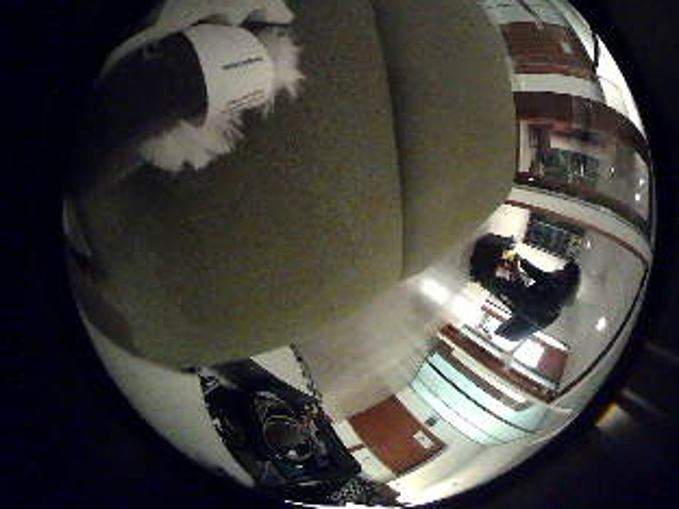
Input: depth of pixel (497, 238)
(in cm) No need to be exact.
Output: Estimated at 123 cm.
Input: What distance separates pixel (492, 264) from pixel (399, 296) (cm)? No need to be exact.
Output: roughly 110 cm
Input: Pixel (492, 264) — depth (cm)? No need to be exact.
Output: The depth is 120 cm.
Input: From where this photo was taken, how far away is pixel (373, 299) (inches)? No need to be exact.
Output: Approximately 8 in.
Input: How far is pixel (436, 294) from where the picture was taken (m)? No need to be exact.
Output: It's 1.37 m away.
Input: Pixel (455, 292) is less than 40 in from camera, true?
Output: nope
